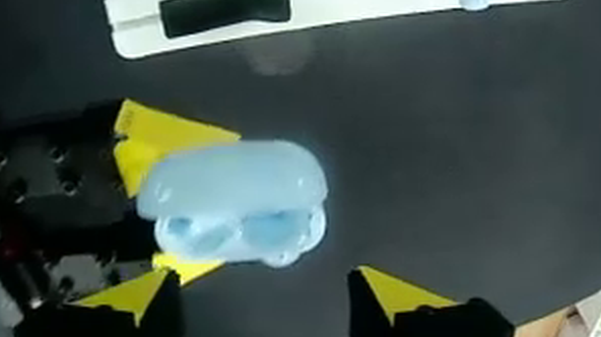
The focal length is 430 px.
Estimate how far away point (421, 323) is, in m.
0.080
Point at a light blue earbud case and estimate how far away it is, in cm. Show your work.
Position in the image: (248, 206)
Opposite edges: (137, 204), (323, 204)
Size in the image = 323 − 137 = 186 px
Actual size ≈ 4.7 cm
Distance from the camera = focal length × actual size / size in the image = 430 × 4.7 / 186 = 10.9 cm
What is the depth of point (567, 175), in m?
0.297
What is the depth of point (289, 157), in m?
0.104
